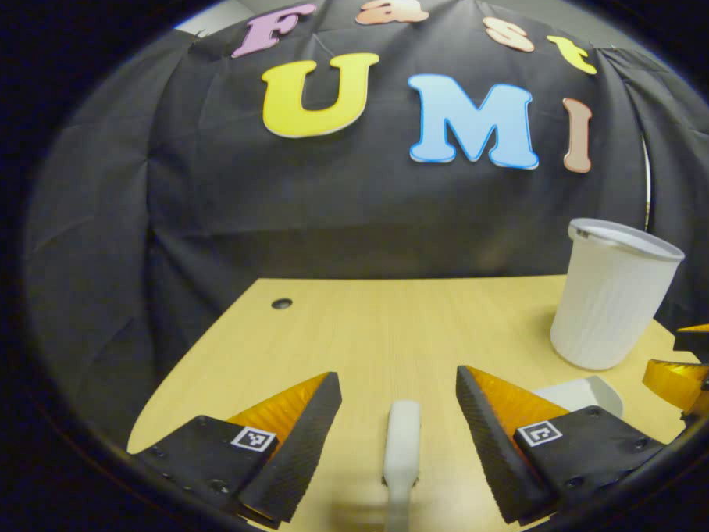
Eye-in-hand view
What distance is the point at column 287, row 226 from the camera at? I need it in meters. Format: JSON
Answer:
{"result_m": 0.588}
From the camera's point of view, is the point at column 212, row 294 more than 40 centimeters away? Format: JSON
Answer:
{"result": true}
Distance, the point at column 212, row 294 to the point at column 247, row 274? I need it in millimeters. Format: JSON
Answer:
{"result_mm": 171}
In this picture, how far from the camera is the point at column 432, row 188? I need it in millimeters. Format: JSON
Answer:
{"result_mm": 510}
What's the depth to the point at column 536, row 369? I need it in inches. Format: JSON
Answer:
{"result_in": 11.4}
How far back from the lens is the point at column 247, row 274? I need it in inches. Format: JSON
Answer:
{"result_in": 25.9}
